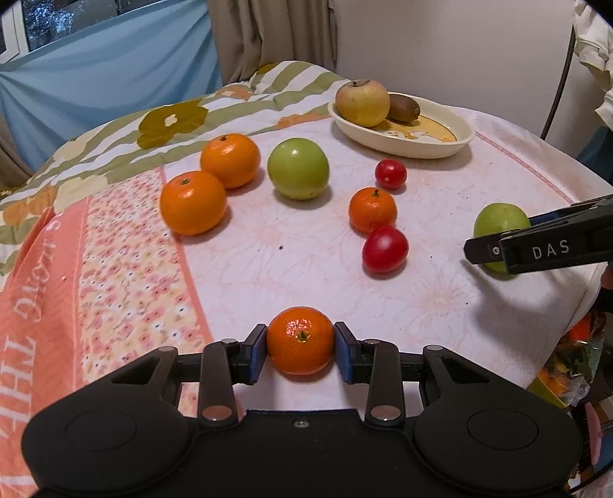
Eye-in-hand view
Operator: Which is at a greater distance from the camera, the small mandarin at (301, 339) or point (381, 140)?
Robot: point (381, 140)
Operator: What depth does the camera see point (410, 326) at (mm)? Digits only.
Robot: 167
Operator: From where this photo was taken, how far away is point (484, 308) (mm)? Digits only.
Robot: 170
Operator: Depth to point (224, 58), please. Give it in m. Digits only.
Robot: 1.044
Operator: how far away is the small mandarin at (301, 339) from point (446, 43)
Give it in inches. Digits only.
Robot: 46.1
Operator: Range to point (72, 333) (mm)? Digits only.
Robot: 168
